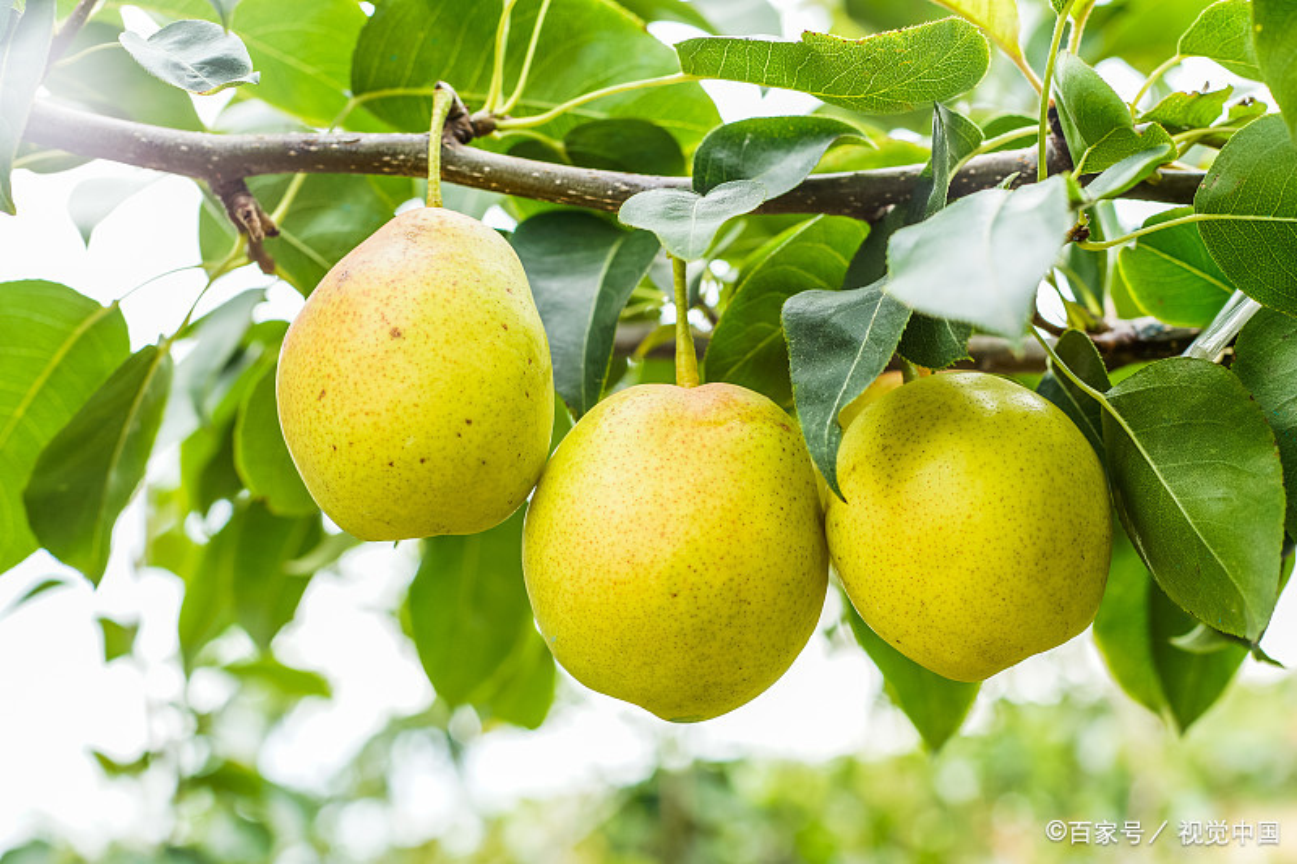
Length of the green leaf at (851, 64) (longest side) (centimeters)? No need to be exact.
8 cm
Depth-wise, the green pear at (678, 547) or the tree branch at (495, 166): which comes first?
the green pear
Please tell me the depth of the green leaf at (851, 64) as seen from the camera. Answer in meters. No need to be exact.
0.36 m
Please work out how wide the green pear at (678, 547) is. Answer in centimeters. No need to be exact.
8 cm
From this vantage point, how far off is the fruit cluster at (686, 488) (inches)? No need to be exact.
13 in
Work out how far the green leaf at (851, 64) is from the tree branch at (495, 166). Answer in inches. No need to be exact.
4 in
